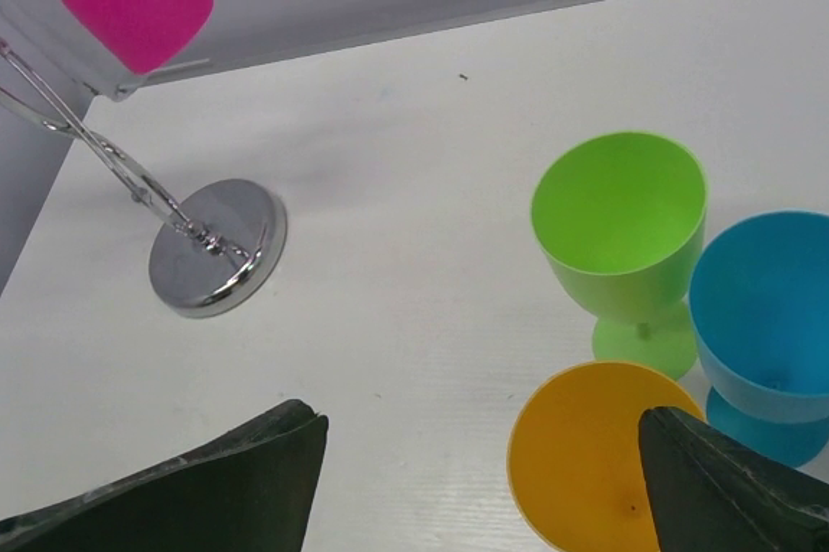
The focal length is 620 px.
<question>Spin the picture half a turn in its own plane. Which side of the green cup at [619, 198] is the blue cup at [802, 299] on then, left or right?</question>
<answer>left</answer>
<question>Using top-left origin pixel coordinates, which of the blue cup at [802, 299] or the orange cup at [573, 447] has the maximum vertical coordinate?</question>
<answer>the orange cup</answer>
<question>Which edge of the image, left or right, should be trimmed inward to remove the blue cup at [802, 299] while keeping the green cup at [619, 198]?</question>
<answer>right</answer>
